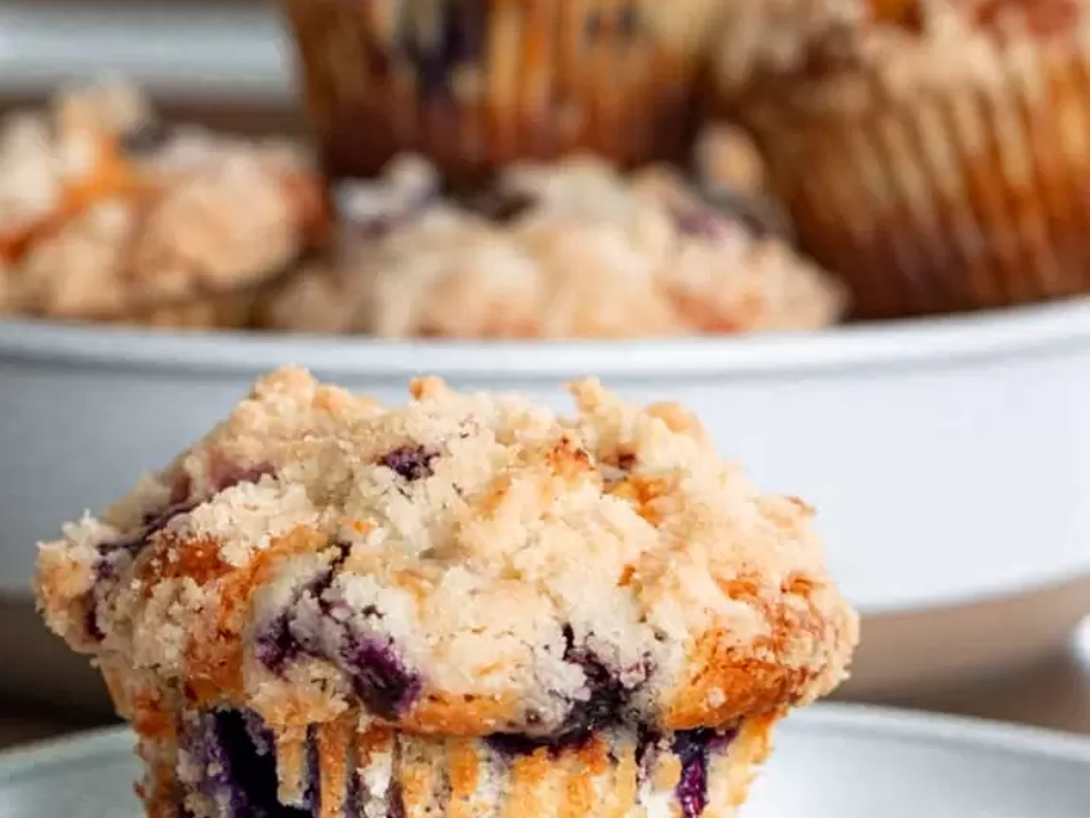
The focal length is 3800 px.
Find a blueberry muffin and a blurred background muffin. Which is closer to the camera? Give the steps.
Blueberry muffin: pixel (448, 677), depth ≈ 38.2 cm
Blurred background muffin: pixel (549, 260), depth ≈ 55.9 cm
Depths: 38.2 < 55.9
Answer: blueberry muffin
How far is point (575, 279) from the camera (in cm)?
55.6
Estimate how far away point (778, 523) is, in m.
0.412
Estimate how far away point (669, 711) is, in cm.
39.3
